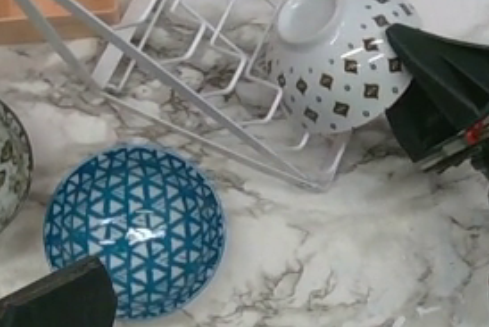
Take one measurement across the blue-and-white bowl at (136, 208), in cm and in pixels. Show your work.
Actual size ≈ 11.5 cm
Edges: (69, 176), (207, 280)
Apparent size = sqrt((207 - 69)^2 + (280 - 176)^2) = 173 px
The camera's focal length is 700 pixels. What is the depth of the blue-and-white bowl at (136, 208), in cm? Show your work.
Depth = focal length * actual size / apparent size = 700 * 11.5 / 173 = 46.5 cm
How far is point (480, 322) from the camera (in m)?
0.559
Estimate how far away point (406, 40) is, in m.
0.436
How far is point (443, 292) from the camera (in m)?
0.557
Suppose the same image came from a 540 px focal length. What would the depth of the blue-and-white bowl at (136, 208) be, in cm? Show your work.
Depth = focal length * actual size / apparent size = 540 * 11.5 / 173 = 35.9 cm
